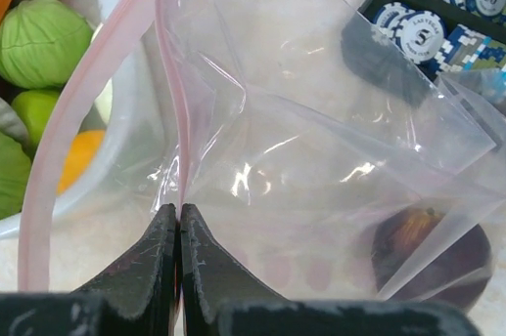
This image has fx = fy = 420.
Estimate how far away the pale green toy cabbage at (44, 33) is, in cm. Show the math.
Real span ~ 8.9 cm
Edge pixels: (15, 84), (62, 4)
Span in the image = sqrt((62 - 15)**2 + (84 - 4)**2) = 93 px
Depth = focal length * real span / span in the image = 420 * 8.9 / 93 = 40.2 cm
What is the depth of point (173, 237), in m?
0.112
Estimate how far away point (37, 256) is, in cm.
19.1
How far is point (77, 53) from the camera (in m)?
0.406
